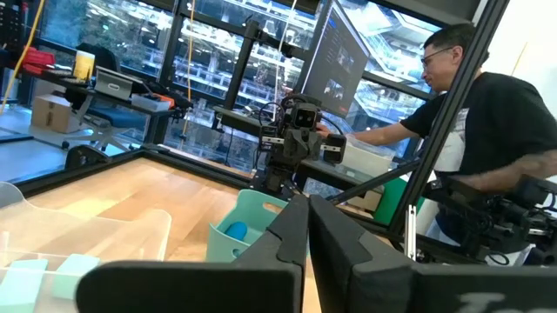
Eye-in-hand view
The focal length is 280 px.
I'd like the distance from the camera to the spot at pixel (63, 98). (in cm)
314.4 cm.
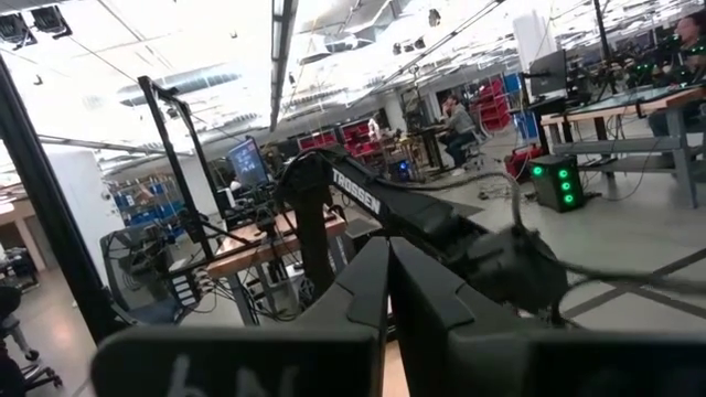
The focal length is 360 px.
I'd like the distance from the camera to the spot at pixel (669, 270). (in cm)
188.4 cm.
